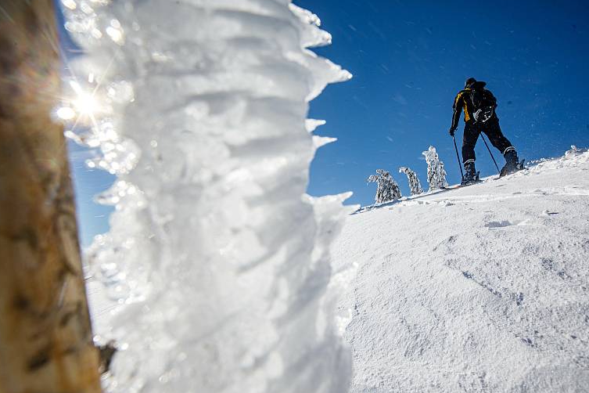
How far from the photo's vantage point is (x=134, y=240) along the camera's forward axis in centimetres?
63

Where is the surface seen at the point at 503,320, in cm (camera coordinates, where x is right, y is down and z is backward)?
(80, 48, -120)

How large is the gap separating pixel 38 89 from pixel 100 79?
0.18m

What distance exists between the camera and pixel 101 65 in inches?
24.6

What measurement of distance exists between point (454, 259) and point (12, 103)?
1.96 meters

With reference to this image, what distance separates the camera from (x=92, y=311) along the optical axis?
8.89 ft

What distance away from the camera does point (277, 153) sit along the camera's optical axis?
0.70 m

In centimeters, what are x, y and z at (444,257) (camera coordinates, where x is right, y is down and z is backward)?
(89, 36, -187)

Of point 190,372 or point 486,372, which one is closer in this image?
point 190,372

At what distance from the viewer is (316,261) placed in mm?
751

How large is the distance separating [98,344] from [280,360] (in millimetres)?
356

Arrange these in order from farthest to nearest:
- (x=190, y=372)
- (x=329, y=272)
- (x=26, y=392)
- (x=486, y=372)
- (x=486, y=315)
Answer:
(x=486, y=315) → (x=486, y=372) → (x=329, y=272) → (x=190, y=372) → (x=26, y=392)

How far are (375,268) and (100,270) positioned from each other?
5.71 feet

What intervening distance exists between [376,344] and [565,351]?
0.61 m

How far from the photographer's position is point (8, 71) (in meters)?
0.42

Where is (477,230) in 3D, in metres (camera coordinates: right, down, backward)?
(1.25, 0.23, -2.14)

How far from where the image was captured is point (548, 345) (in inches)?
41.2

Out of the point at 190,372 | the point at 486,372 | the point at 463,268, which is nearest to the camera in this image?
the point at 190,372

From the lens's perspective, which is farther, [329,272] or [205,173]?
[329,272]

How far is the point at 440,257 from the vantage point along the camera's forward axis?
1.89 meters

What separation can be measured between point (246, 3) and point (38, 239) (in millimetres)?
596

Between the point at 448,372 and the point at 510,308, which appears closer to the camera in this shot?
the point at 448,372

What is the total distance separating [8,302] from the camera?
40 centimetres
